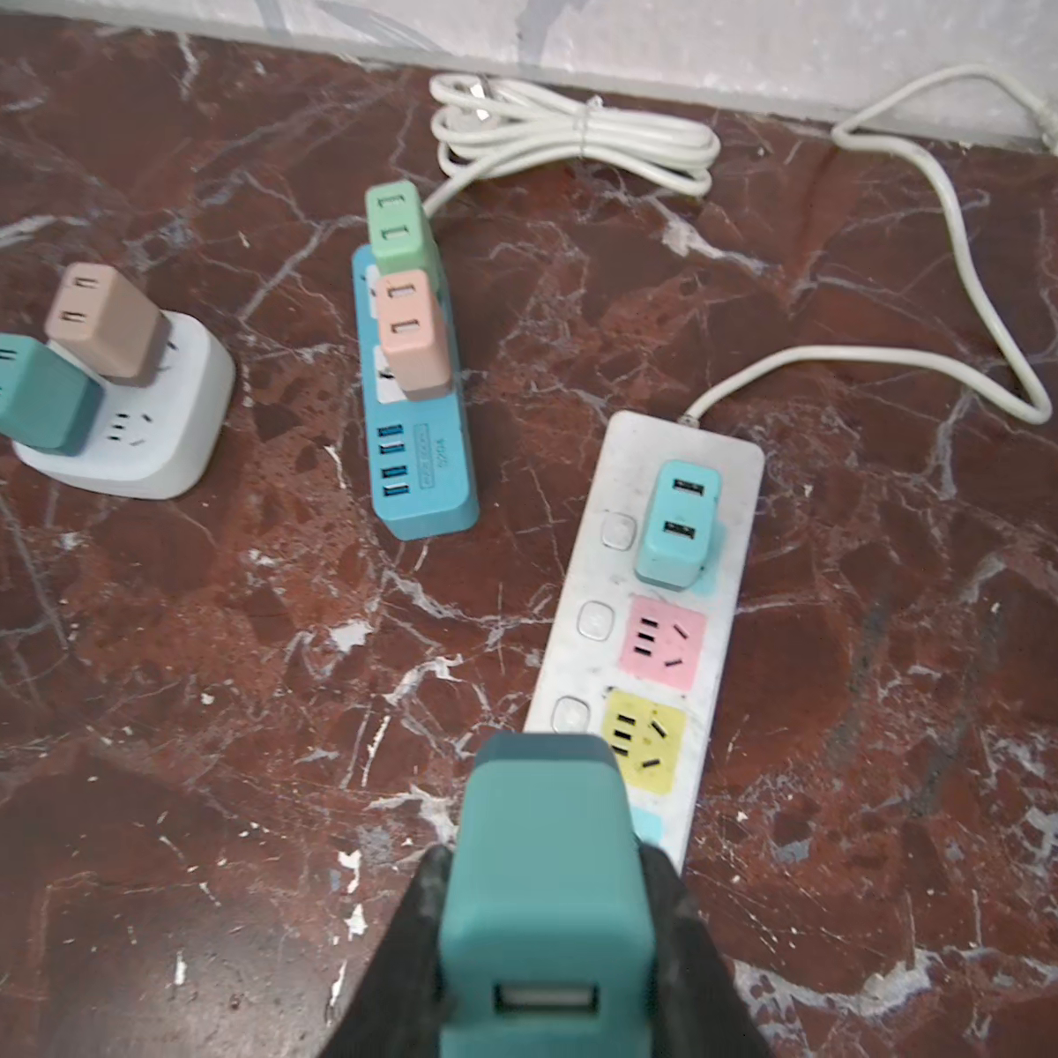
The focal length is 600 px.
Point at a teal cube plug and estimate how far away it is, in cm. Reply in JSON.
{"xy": [542, 852], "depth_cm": 7.7}
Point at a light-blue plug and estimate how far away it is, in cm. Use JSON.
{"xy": [674, 532], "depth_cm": 24.4}
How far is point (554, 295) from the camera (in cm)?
36.4
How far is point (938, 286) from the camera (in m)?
0.35
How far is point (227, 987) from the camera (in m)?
0.27
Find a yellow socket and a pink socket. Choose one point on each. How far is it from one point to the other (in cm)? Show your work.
Yellow socket: at (644, 737), depth ≈ 26.1 cm
Pink socket: at (661, 642), depth ≈ 27.2 cm
Offset across the image ≈ 3.8 cm
Depth offset = 27.2 - 26.1 = 1.1 cm
Straight-line distance = √(offset across the image² + depth offset²) = √(3.8² + 1.1²) = 4.0 cm
